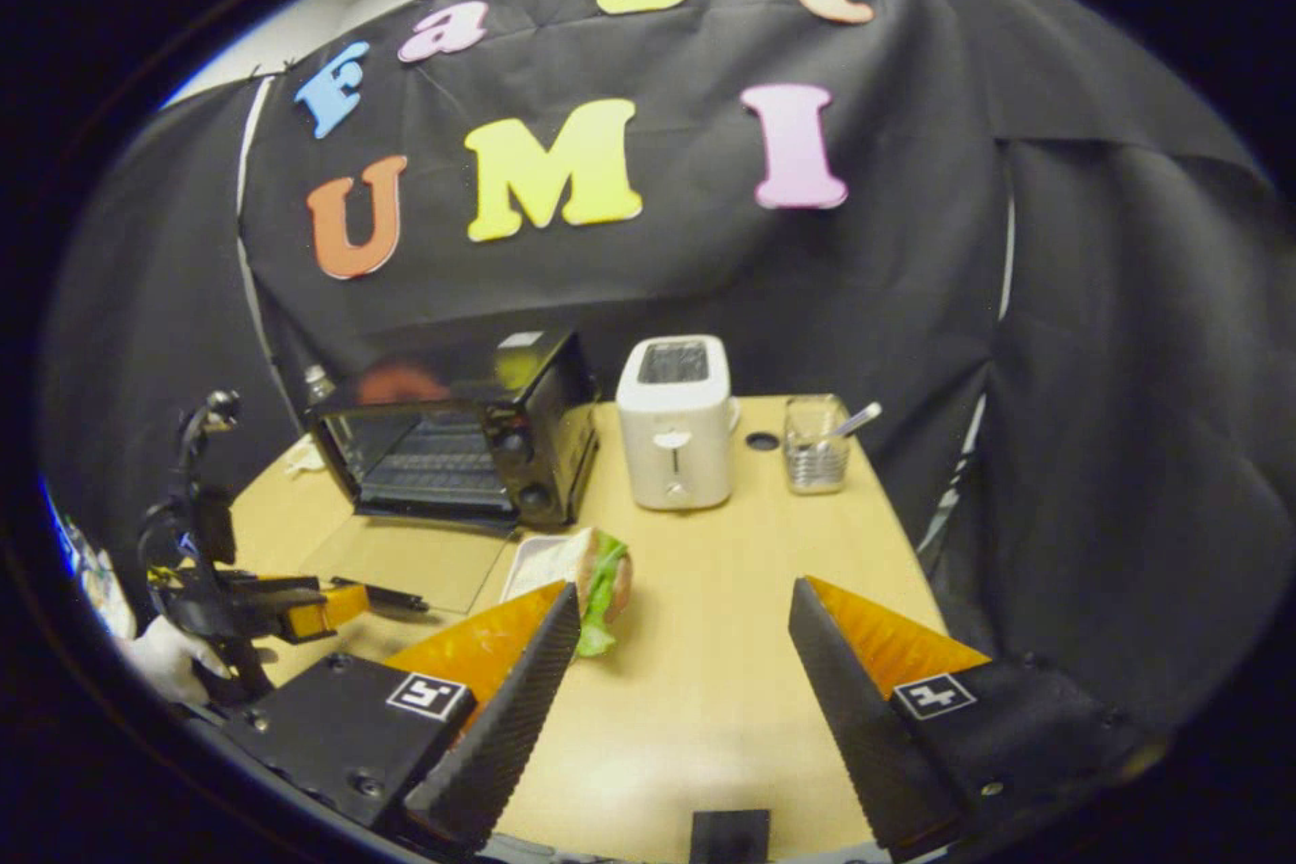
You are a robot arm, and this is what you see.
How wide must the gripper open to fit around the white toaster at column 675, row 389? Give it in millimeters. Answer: Best guess: 122 mm.
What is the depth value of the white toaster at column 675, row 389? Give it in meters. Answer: Approximately 0.45 m.
